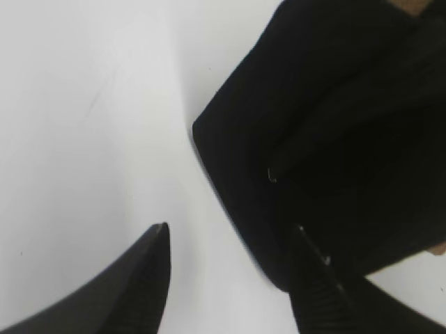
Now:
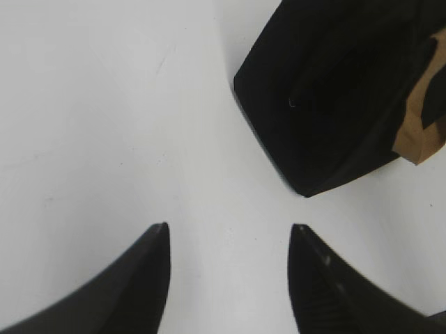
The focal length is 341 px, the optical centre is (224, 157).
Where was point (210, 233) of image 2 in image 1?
out of view
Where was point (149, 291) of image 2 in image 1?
on the gripper
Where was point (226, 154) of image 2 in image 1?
hidden
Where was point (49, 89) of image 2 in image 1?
out of view
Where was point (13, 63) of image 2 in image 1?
out of view
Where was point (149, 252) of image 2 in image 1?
on the gripper
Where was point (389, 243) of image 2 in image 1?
out of view
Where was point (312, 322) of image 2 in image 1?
on the gripper
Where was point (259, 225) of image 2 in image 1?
out of view
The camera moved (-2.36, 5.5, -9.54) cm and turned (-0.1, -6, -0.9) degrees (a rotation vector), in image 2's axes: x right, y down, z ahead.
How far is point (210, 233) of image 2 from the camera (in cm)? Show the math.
Match in image 1: out of view, so can't triangulate
Estimated depth ≈ 31.4 cm
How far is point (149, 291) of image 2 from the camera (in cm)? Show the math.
Match in image 1: it moves with the camera, so can't triangulate
Estimated depth ≈ 9.2 cm
